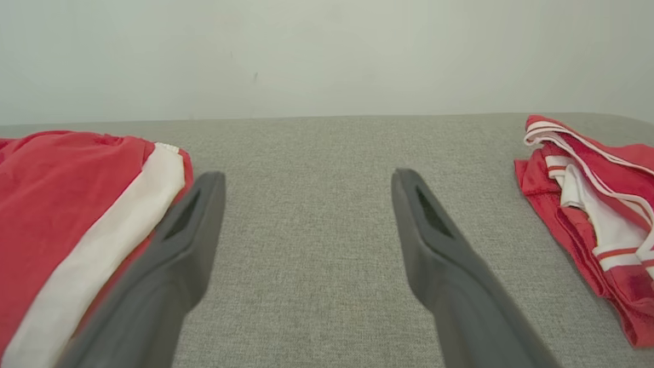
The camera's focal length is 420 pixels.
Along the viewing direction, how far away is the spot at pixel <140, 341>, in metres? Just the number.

0.066

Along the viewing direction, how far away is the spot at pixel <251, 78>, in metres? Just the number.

0.652

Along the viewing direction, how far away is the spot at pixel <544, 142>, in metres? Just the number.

0.319

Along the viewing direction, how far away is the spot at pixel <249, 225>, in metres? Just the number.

0.302

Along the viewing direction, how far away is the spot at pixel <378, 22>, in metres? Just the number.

0.592

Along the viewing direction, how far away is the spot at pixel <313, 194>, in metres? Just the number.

0.330

